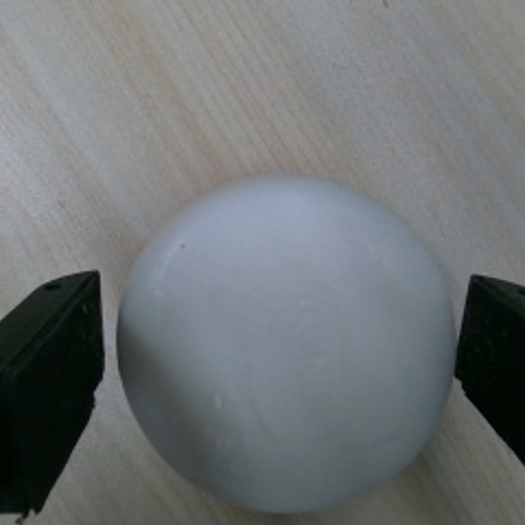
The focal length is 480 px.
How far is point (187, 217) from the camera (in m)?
0.088
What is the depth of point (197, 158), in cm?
11.9
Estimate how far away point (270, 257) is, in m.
0.085
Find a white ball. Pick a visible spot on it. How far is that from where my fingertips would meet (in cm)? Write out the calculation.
Where the fingertips would meet: pixel (270, 289), depth ≈ 11.2 cm
White ball: pixel (287, 337), depth ≈ 8.6 cm
Ahead = object depth - fingertip depth = 8.6 - 11.2 = -2.6 cm
Right of the fingertips ≈ 0.1 cm
Down from the fingertips ≈ 0.7 cm
Straight-line distance = sqrt(ahead^2 + right^2 + down^2) = sqrt((-2.6)^2 + 0.1^2 + 0.7^2) = 2.7 cm
